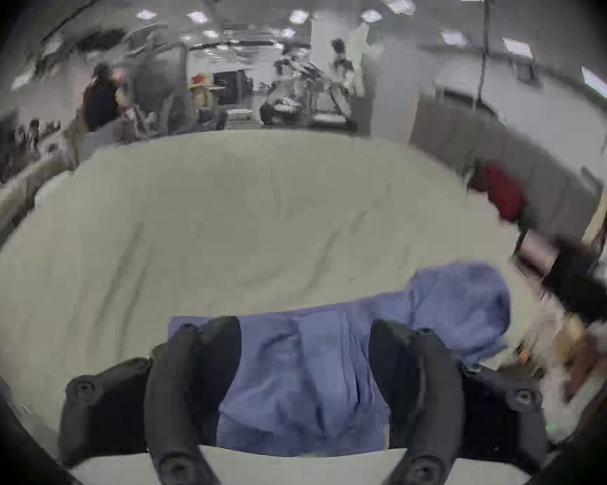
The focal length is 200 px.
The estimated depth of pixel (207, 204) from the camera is 37.1 cm.
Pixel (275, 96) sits 291.8 cm from the camera.
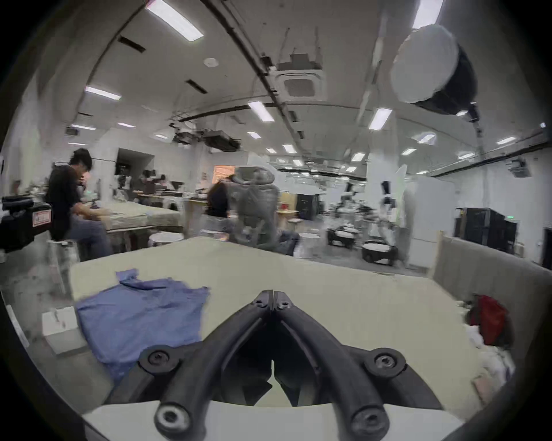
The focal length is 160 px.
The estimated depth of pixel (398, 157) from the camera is 457.9 cm.
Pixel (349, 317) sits 51.2 cm from the camera.
